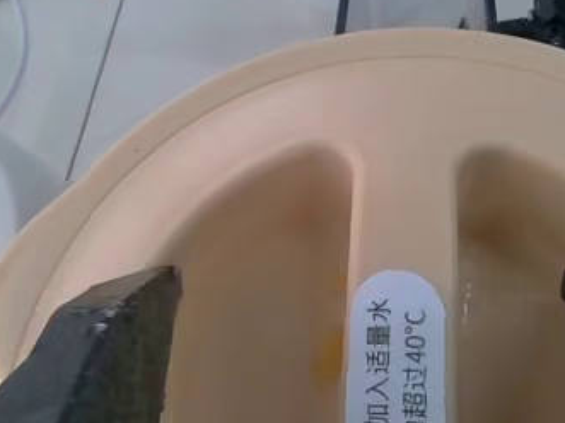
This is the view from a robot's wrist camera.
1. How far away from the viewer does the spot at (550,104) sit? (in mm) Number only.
115
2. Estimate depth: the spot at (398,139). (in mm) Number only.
113
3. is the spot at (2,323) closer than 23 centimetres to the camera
Yes
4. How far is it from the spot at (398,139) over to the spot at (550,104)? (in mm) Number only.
28
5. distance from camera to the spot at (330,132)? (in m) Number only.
0.116
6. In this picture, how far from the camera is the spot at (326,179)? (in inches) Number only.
4.6
